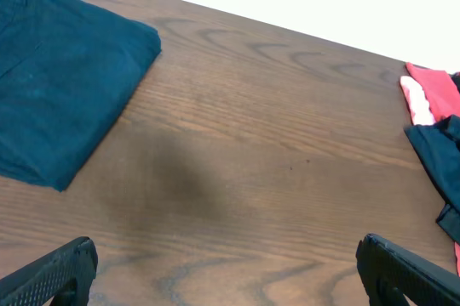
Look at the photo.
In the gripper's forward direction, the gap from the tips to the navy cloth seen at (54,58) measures 338 millimeters.
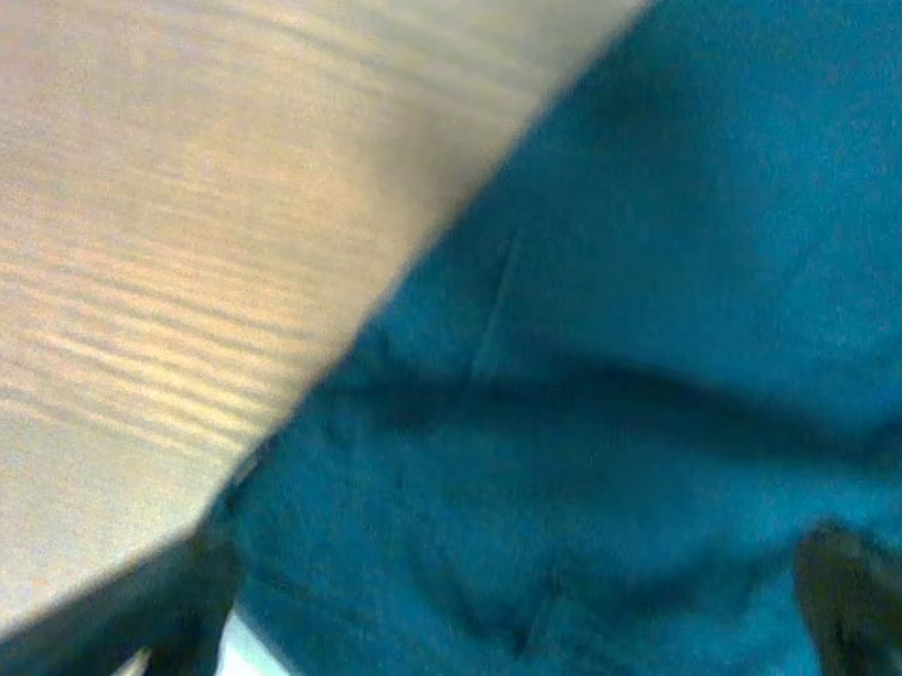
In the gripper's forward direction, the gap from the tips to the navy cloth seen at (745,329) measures 204 millimeters.
